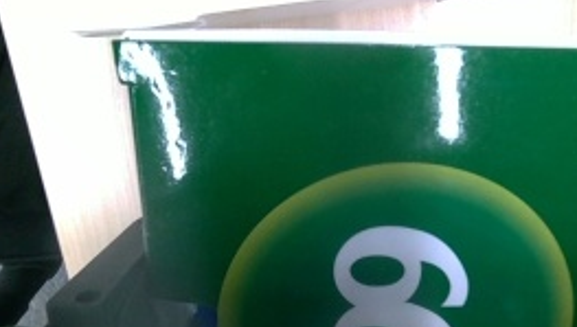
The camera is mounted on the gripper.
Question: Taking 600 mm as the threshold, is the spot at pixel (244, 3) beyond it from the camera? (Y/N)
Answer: N

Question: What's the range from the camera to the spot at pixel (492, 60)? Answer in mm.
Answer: I'd say 64 mm.

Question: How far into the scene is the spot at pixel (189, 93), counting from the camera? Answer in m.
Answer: Its depth is about 0.069 m.

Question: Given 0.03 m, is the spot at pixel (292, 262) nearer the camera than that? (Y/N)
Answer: N

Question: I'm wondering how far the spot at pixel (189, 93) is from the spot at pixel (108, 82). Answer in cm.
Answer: Around 23.1 cm, point to point.

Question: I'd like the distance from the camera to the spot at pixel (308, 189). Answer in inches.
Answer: 2.8 in from the camera.

